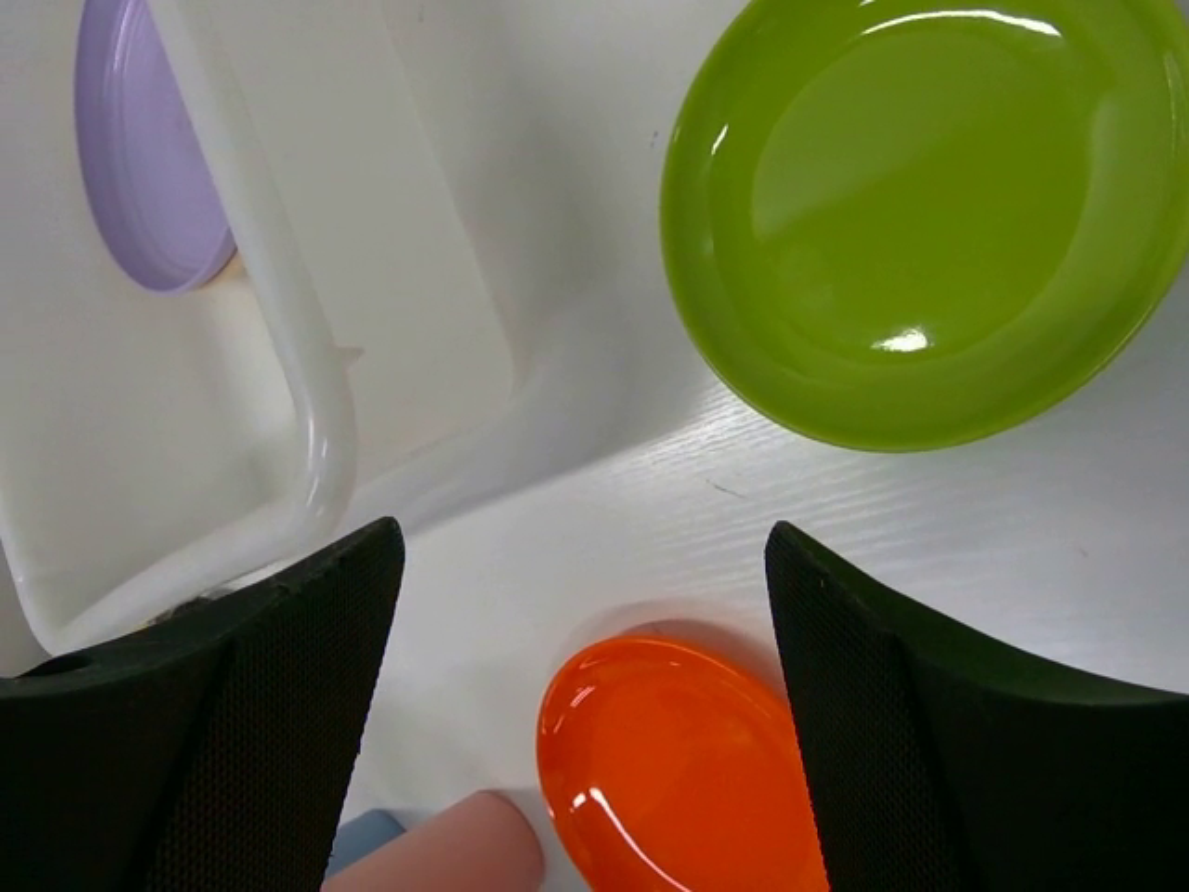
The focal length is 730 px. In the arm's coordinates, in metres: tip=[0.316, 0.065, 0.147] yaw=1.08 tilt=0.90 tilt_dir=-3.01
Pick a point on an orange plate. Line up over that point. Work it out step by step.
Orange plate: at (666, 751)
Going straight down, the gripper lands at: (820, 440)
Offset right in the picture ≈ -0.057 m
Offset up in the picture ≈ -0.139 m
Picture right, in the arm's axes = (cos(yaw), sin(yaw)) = (cos(1.08), sin(1.08)) = (0.471, 0.882)
Picture up, in the arm's axes = (-sin(yaw), cos(yaw)) = (-0.882, 0.471)
Move = offset right × picture right + offset up × picture up = -0.057 × (0.471, 0.882) + (-0.139) × (-0.882, 0.471) = (0.096, -0.116) m
New position = tip + move = (0.316, 0.065) + (0.096, -0.116) = (0.412, -0.051) m
Distance to move = √(0.096² + (-0.116)²) = 0.151 m
Lined up before moving (within 0.02 m)? 0.151 ≥ 0.02, so no
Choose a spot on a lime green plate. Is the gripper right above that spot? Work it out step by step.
Lime green plate: at (926, 203)
Going straight down, the gripper lands at: (820, 440)
Offset right in the picture ≈ 0.031 m
Offset up in the picture ≈ 0.077 m
Picture right, in the arm's axes = (cos(yaw), sin(yaw)) = (cos(1.08), sin(1.08)) = (0.471, 0.882)
Picture up, in the arm's axes = (-sin(yaw), cos(yaw)) = (-0.882, 0.471)
Move = offset right × picture right + offset up × picture up = 0.031 × (0.471, 0.882) + 0.077 × (-0.882, 0.471) = (-0.053, 0.064) m
New position = tip + move = (0.316, 0.065) + (-0.053, 0.064) = (0.263, 0.129) m
Distance to move = √((-0.053)² + 0.064²) = 0.083 m
Lined up (within 0.02 m)? 0.083 ≥ 0.02, so no
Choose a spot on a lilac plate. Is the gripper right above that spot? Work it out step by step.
Lilac plate: at (151, 190)
Going straight down, the gripper lands at: (820, 440)
Offset right in the picture ≈ -0.408 m
Offset up in the picture ≈ 0.116 m
Picture right, in the arm's axes = (cos(yaw), sin(yaw)) = (cos(1.08), sin(1.08)) = (0.471, 0.882)
Picture up, in the arm's axes = (-sin(yaw), cos(yaw)) = (-0.882, 0.471)
Move = offset right × picture right + offset up × picture up = -0.408 × (0.471, 0.882) + 0.116 × (-0.882, 0.471) = (-0.294, -0.305) m
New position = tip + move = (0.316, 0.065) + (-0.294, -0.305) = (0.022, -0.240) m
Distance to move = √((-0.294)² + (-0.305)²) = 0.424 m
Lined up (within 0.02 m)? 0.424 ≥ 0.02, so no
